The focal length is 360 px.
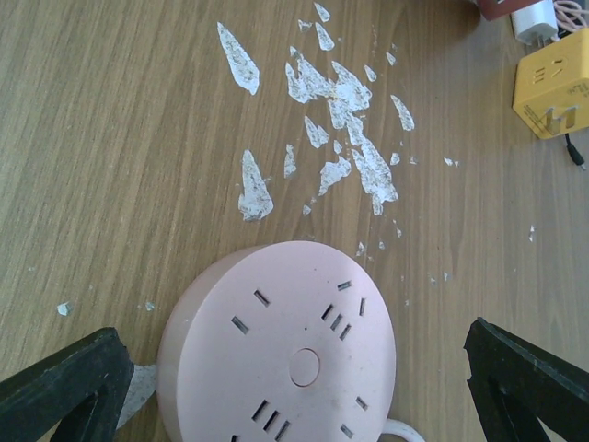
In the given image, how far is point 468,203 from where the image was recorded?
0.885 ft

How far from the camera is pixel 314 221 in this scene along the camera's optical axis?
0.189m

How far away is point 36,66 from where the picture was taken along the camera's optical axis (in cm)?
13.2

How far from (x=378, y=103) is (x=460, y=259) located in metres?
0.122

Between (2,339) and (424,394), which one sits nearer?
(2,339)

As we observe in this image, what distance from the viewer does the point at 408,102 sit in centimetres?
24.8

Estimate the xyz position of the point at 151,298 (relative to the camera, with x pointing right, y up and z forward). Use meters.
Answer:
(-0.057, -0.030, 0.141)

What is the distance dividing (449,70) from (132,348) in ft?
0.951

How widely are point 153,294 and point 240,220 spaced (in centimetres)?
4.9

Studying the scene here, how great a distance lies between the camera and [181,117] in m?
0.159

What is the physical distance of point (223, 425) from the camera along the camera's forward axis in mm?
119

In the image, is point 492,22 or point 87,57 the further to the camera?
point 492,22

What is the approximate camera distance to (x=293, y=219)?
18.2 centimetres

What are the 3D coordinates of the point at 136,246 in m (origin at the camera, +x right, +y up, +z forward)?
(-0.063, -0.009, 0.141)

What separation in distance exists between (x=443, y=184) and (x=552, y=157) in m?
0.197

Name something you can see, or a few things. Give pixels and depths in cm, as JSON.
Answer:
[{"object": "worktop", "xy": [111, 138], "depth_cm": 14.2}]

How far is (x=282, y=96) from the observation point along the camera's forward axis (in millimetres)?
190

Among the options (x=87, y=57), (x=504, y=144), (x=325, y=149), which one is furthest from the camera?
(x=504, y=144)
